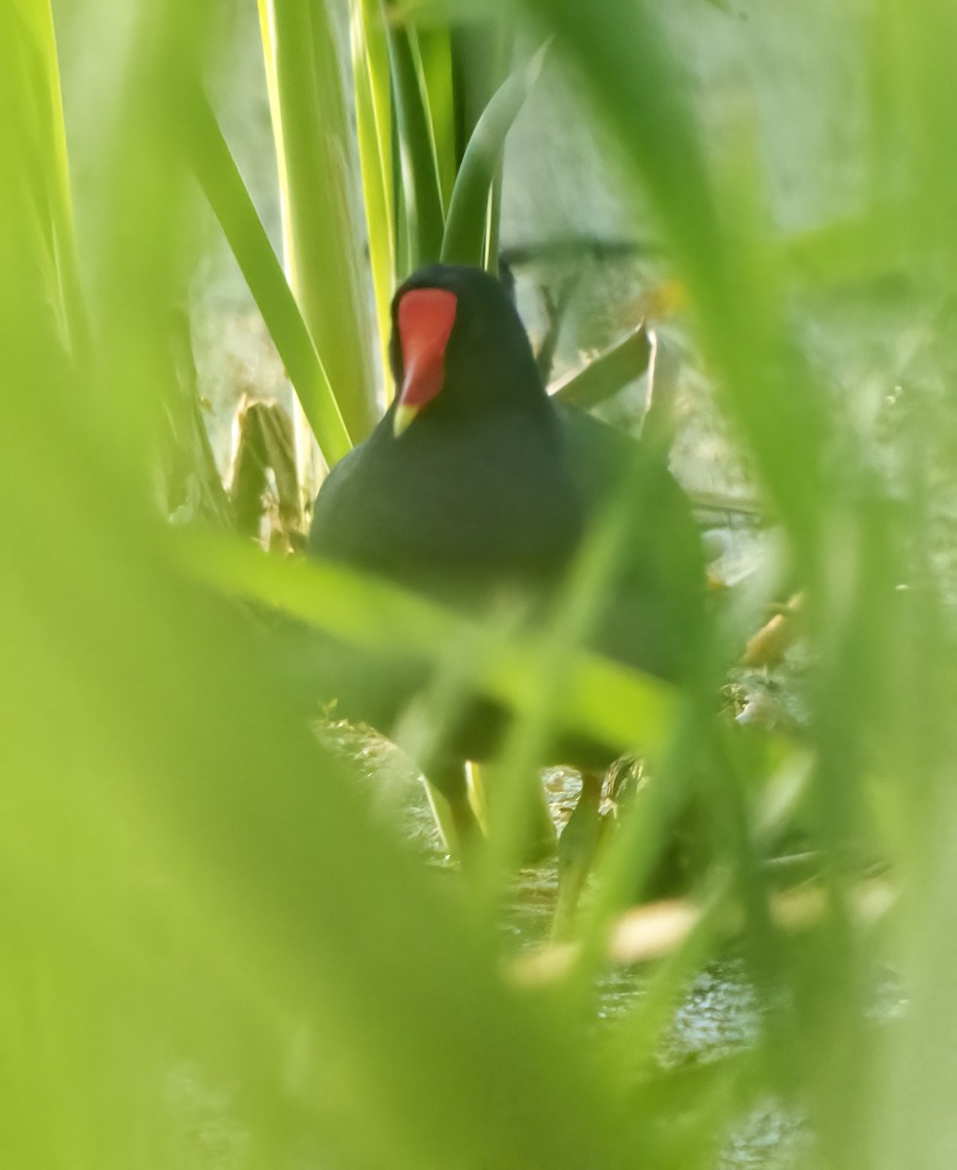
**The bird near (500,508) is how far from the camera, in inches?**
roughly 25 in

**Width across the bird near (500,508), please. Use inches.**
roughly 5 in

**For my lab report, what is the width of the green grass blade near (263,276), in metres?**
roughly 0.01 m

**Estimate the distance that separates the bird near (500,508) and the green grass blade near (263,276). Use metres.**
roughly 0.11 m

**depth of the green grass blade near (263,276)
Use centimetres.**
roughly 58 cm

